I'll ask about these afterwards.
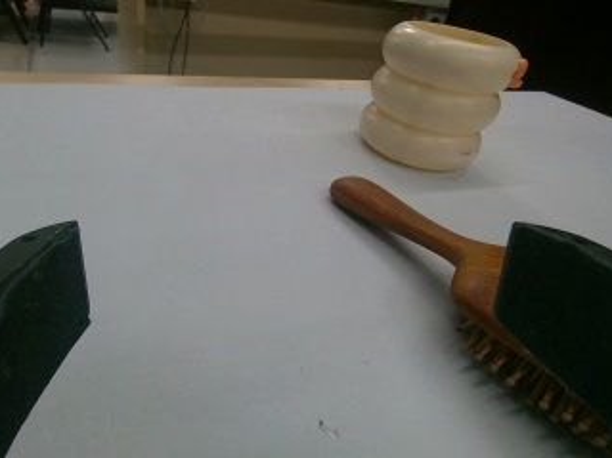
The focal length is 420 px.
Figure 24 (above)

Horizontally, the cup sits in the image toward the right.
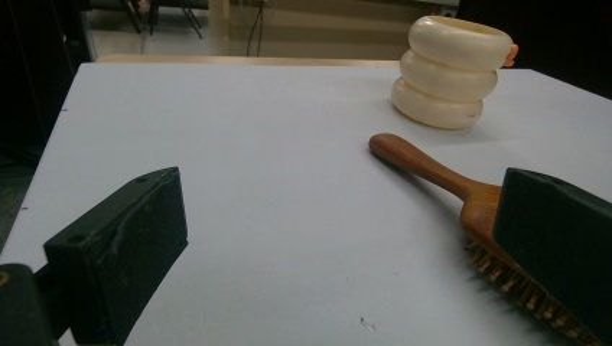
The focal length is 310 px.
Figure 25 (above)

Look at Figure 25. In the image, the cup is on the right.
